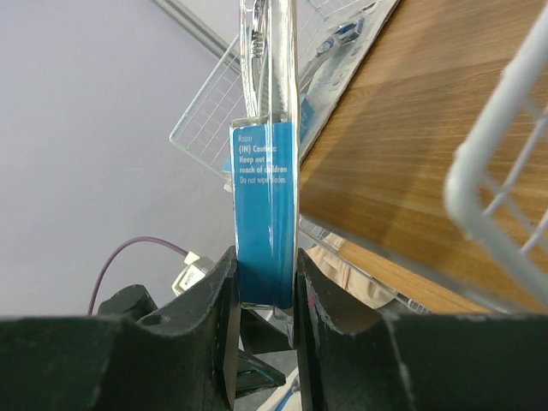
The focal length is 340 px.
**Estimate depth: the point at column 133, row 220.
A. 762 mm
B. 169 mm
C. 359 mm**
A.

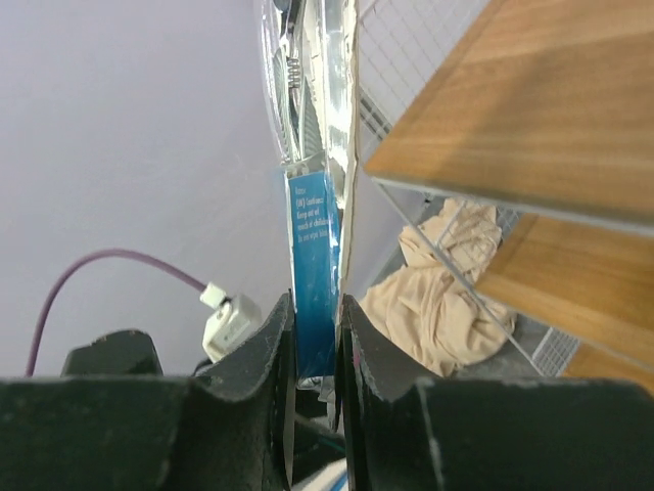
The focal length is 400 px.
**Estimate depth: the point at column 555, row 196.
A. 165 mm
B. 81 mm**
A.

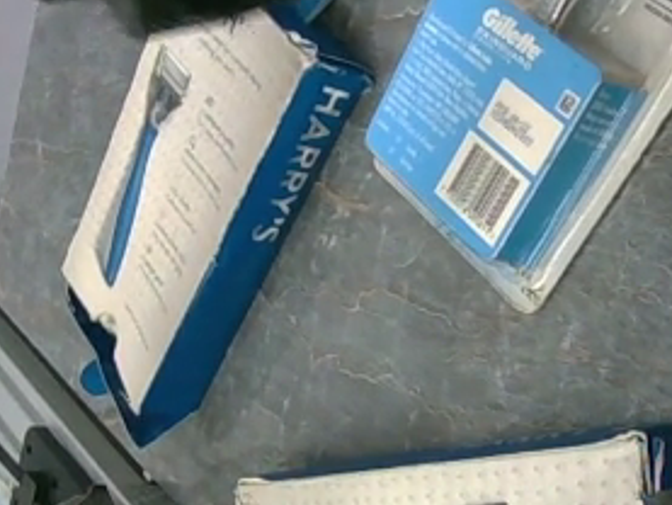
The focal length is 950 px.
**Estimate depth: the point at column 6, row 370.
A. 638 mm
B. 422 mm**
A.

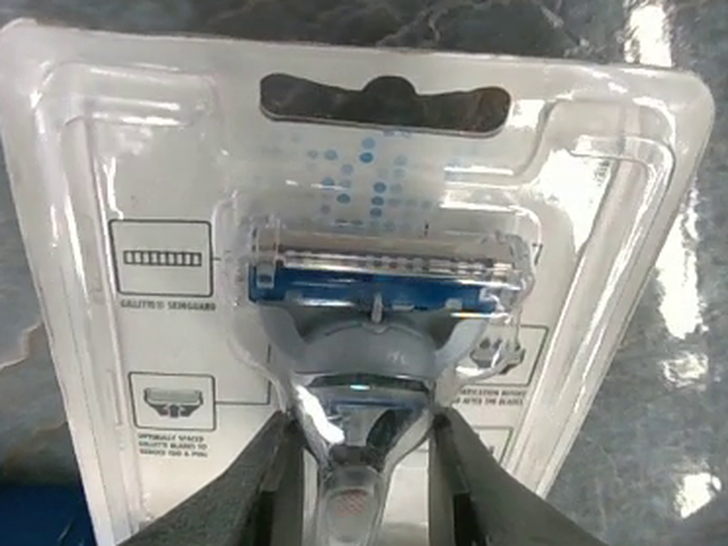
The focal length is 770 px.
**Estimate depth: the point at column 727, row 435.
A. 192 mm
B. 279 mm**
A.

